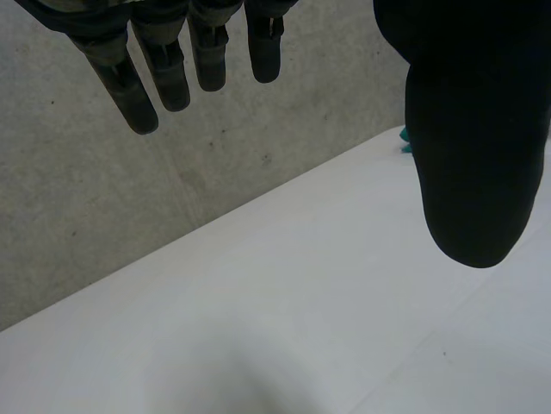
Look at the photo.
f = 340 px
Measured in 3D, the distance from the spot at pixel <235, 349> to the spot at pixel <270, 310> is 6 cm.
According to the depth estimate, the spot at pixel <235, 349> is 33 cm from the camera.
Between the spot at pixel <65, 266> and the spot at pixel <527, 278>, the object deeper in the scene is the spot at pixel <65, 266>.
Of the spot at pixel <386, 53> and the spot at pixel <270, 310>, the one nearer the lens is the spot at pixel <270, 310>.
